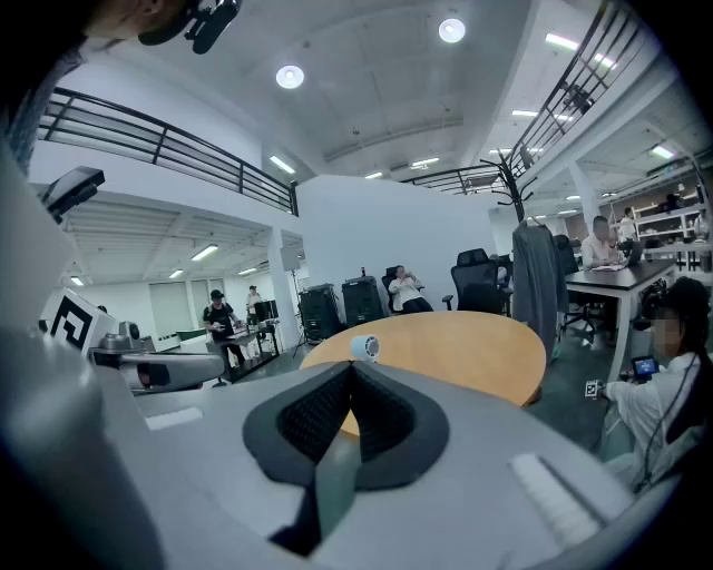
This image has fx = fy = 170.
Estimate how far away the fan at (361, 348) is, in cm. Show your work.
Physical size: about 6.0 cm
Opposite edges: (350, 348), (379, 348)
Size in the image = 379 - 350 = 29 px
Distance from the camera = focal length * physical size / size in the image = 170 * 6.0 / 29 = 35.2 cm
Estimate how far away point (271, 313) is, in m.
3.176
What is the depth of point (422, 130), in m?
3.418
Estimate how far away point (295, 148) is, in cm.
320.3
